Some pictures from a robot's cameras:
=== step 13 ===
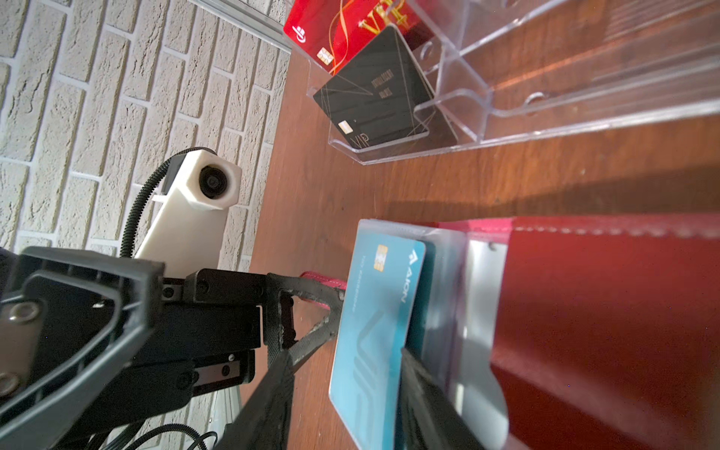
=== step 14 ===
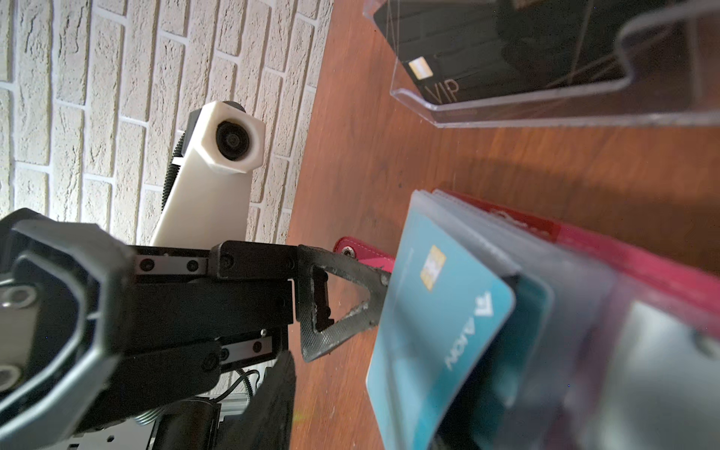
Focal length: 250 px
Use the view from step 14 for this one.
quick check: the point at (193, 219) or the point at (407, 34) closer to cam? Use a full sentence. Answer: Weighing the point at (193, 219) against the point at (407, 34) for camera distance, the nearer is the point at (407, 34).
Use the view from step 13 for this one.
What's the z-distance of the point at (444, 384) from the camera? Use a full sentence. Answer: The camera sees the point at (444, 384) at a depth of 89 mm.
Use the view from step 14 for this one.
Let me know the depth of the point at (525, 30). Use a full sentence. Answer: The image puts the point at (525, 30) at a depth of 65 mm.
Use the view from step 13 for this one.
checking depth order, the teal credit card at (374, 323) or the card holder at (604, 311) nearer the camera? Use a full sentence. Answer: Of the two, the teal credit card at (374, 323) and the card holder at (604, 311), the one nearest the camera is the card holder.
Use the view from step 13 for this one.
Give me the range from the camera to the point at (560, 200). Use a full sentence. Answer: The point at (560, 200) lies at roughly 79 mm from the camera.
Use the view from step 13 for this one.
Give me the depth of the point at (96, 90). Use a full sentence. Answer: Relative to the camera, the point at (96, 90) sits at a depth of 481 mm.
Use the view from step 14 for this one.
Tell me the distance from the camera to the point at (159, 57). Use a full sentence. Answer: Seen from the camera, the point at (159, 57) lies at a depth of 469 mm.
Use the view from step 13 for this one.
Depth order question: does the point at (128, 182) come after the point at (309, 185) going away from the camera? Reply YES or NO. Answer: YES
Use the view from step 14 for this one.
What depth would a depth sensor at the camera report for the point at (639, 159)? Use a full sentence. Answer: The depth of the point at (639, 159) is 61 mm.
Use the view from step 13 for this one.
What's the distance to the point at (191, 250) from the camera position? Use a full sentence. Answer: In camera coordinates, the point at (191, 250) has a depth of 169 mm.
